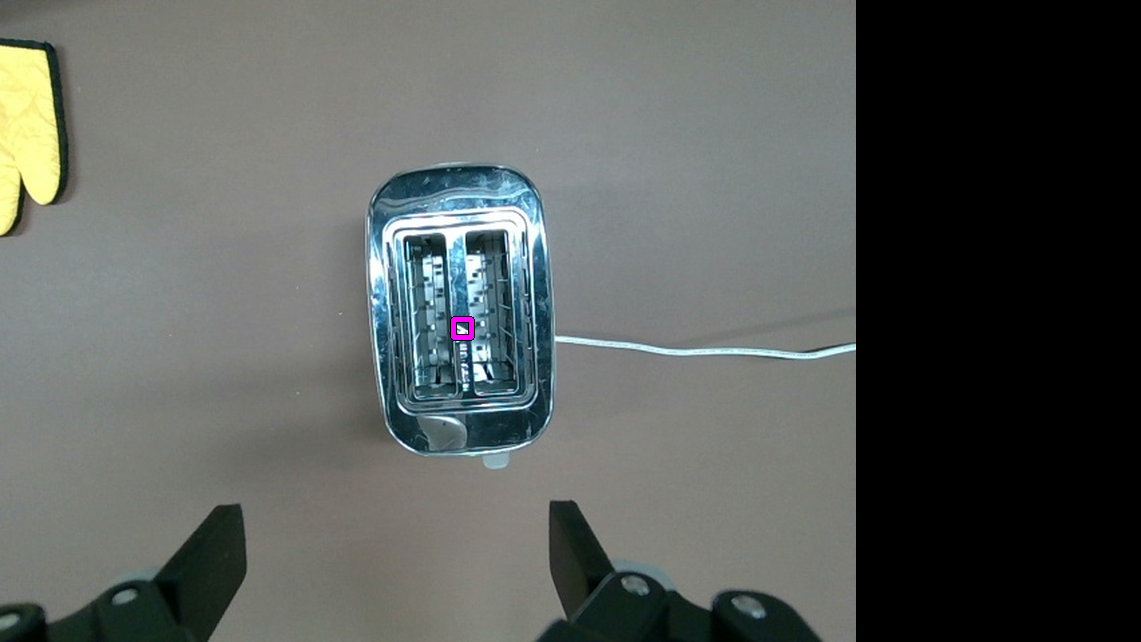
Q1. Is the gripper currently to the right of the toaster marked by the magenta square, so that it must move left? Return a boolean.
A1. false

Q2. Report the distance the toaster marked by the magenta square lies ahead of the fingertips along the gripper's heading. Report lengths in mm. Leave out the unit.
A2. 282

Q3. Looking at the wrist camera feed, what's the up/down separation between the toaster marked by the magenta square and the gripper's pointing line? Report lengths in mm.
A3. 23 up

